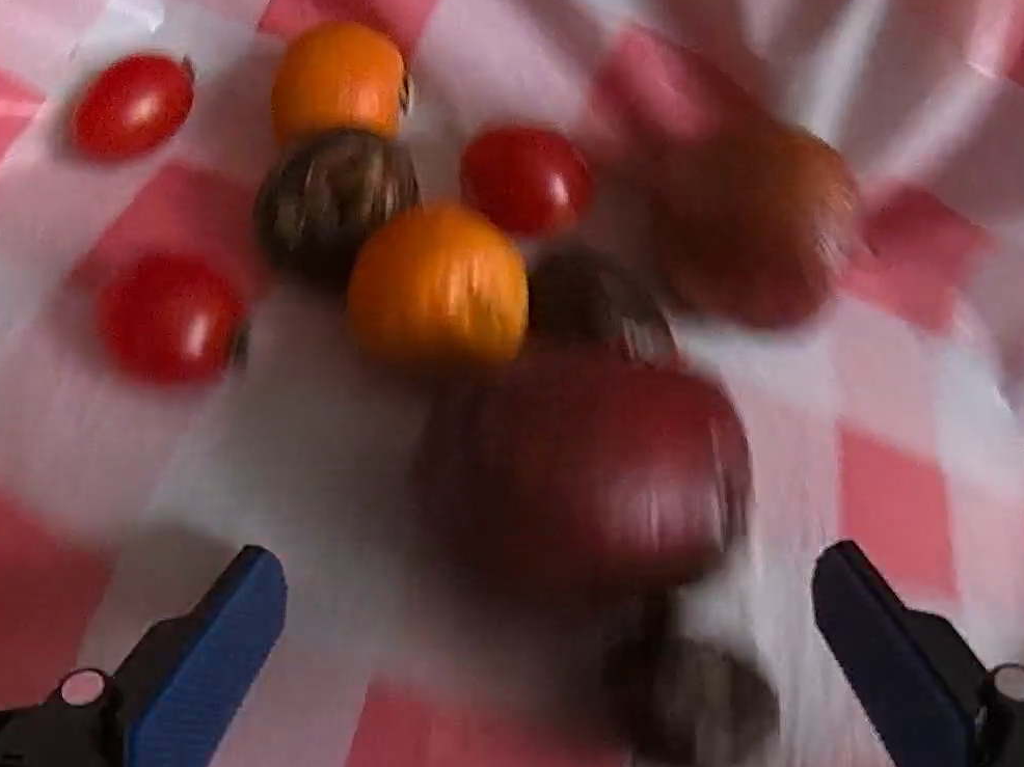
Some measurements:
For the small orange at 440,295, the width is four centimetres.
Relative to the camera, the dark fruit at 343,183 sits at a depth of fourteen centimetres.
